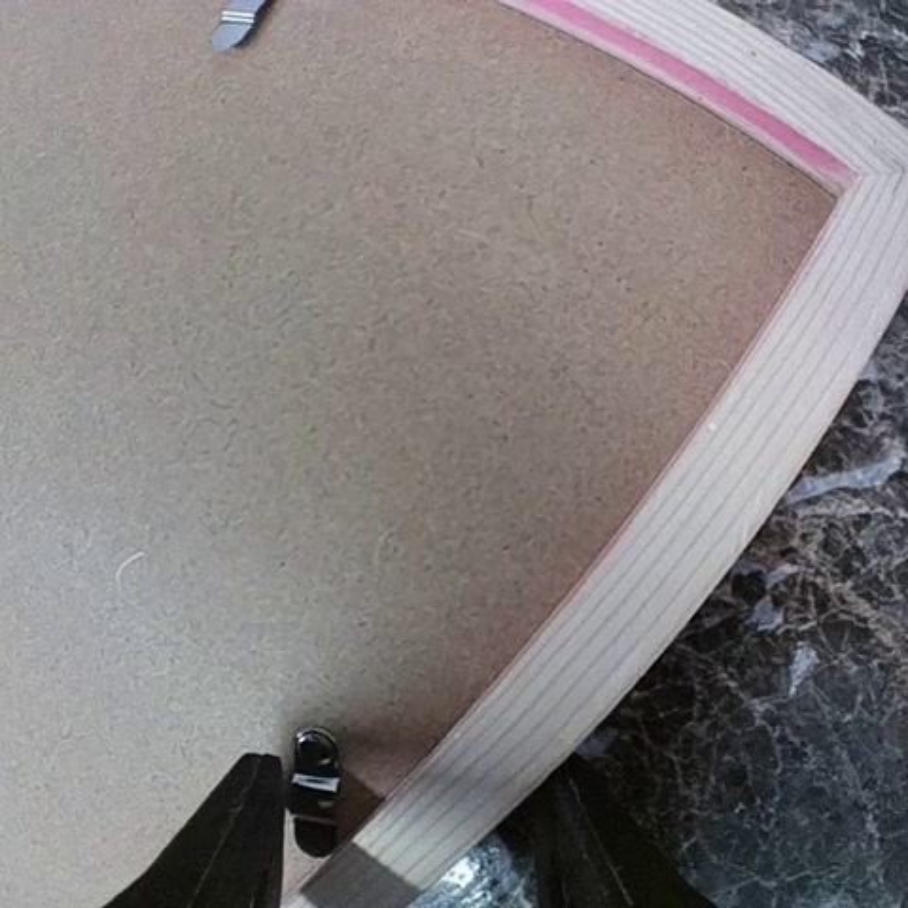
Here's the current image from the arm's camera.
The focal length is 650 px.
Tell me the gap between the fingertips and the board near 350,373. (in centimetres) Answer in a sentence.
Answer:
The board is 6.6 centimeters away.
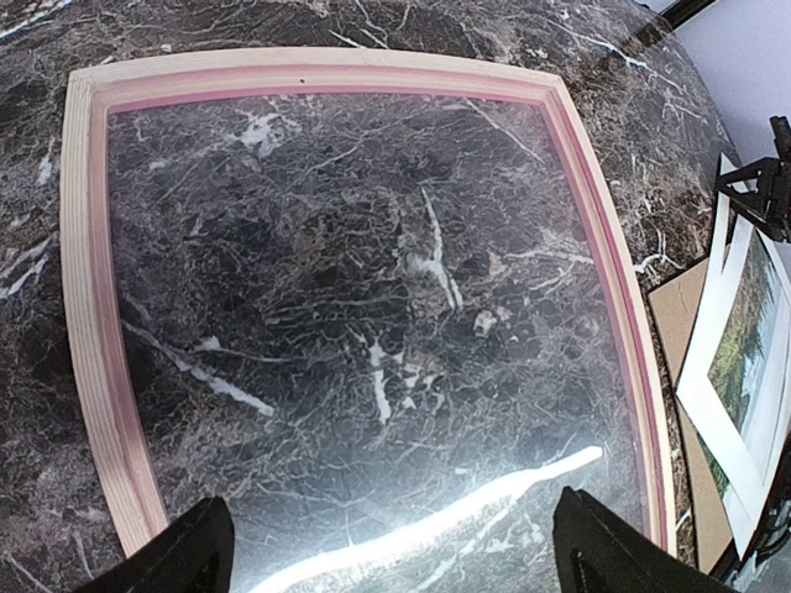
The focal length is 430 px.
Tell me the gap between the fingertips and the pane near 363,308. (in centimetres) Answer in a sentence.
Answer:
The pane near 363,308 is 12.6 centimeters away.
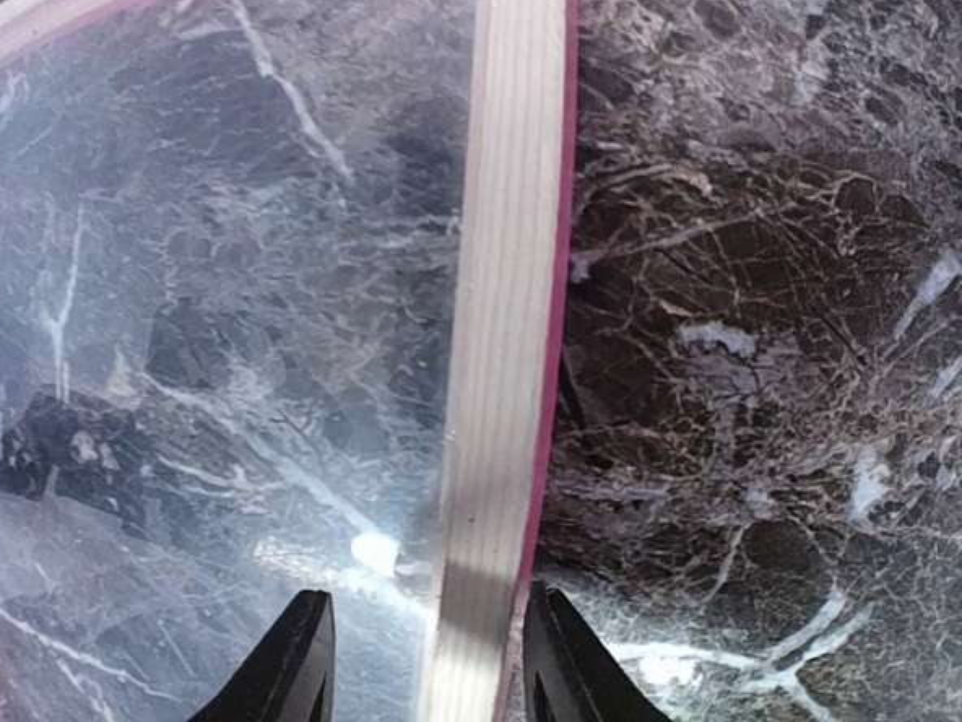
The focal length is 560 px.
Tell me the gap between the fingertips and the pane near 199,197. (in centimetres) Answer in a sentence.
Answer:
The pane near 199,197 is 11.8 centimeters away.
